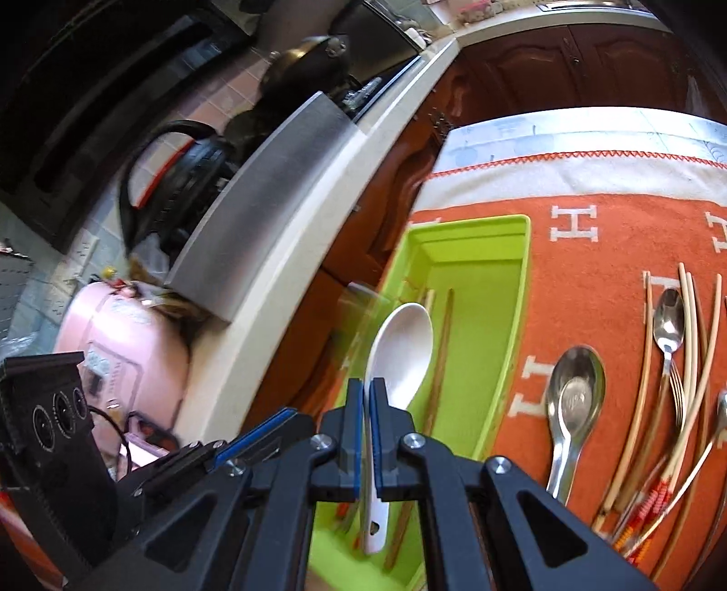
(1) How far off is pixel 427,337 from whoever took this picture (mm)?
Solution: roughly 170 mm
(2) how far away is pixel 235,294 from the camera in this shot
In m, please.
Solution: roughly 0.291 m
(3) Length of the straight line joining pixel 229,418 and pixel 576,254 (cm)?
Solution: roughly 35.4 cm
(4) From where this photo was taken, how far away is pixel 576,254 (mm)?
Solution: roughly 175 mm
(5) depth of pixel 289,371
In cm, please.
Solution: roughly 31.6 cm
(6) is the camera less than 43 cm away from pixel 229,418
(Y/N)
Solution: Y
